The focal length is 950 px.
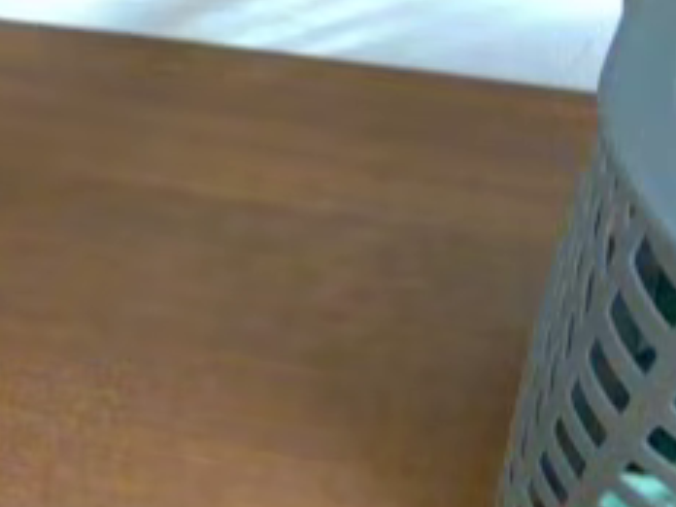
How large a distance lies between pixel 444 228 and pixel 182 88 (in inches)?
8.00

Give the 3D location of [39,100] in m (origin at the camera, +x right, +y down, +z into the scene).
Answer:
(-0.203, -0.105, 0.626)

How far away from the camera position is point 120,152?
603 millimetres

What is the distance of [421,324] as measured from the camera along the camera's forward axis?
0.550 meters

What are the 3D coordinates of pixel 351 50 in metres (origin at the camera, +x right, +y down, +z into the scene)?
(0.005, -0.142, 0.695)

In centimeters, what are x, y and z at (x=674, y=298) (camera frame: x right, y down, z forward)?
(8.3, 1.2, 26.4)

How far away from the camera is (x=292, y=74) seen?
679 millimetres

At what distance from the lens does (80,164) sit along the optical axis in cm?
59.2

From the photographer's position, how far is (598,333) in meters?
0.299

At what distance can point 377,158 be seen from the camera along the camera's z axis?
634 millimetres

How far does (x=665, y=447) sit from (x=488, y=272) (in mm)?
286

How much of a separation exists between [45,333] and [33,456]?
0.077 meters

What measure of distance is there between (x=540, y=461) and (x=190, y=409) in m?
0.192

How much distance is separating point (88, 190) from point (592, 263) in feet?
1.136

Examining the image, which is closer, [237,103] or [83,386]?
[83,386]

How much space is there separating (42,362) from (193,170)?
0.172 meters

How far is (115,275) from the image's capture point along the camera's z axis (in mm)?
537

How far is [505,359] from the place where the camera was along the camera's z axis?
543mm

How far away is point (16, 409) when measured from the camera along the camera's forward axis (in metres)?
0.469
